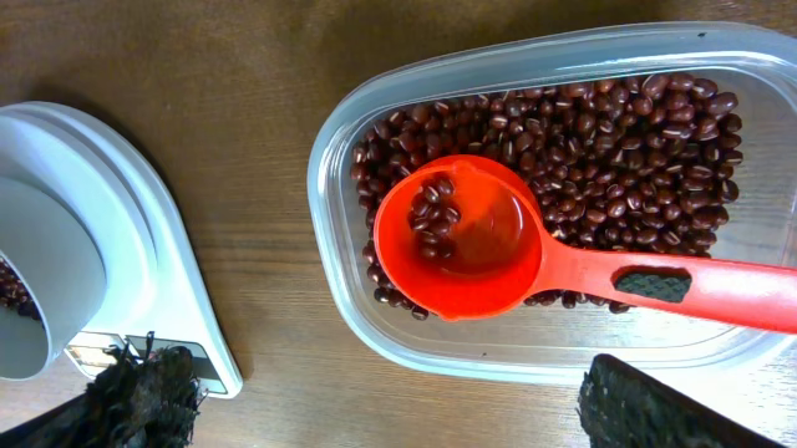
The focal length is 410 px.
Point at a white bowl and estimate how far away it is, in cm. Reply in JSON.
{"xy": [47, 249], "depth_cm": 20.4}
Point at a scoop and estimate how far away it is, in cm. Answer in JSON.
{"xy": [511, 263], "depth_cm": 14.9}
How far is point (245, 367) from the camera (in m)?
0.308
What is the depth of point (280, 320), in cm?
27.9
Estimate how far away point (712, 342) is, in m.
0.139
